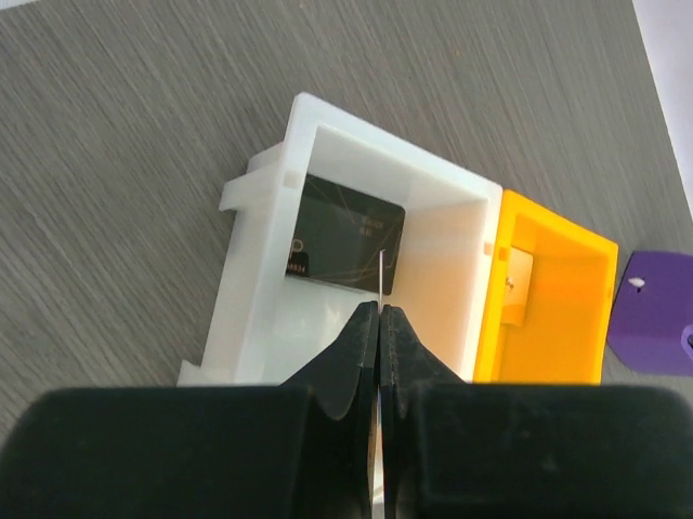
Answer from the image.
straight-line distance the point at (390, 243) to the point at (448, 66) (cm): 14.2
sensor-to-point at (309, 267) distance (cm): 24.9
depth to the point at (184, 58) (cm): 23.5
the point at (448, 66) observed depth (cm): 32.2
